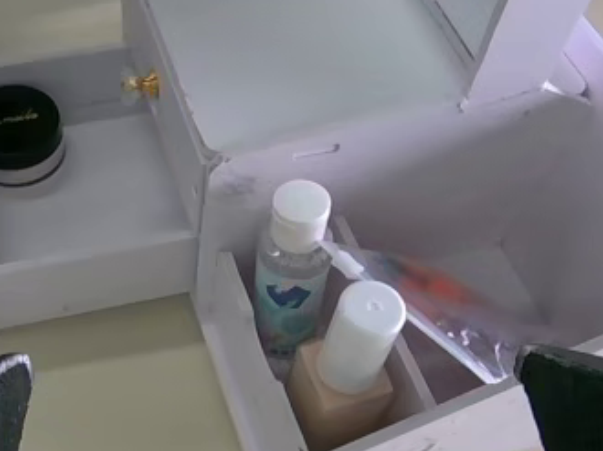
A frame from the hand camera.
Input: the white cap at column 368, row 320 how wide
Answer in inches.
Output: 0.9 in
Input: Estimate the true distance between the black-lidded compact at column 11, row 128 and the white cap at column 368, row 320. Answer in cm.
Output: 23.1 cm
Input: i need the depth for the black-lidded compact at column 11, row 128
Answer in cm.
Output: 38.1 cm
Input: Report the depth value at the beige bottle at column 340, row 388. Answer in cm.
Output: 27.8 cm
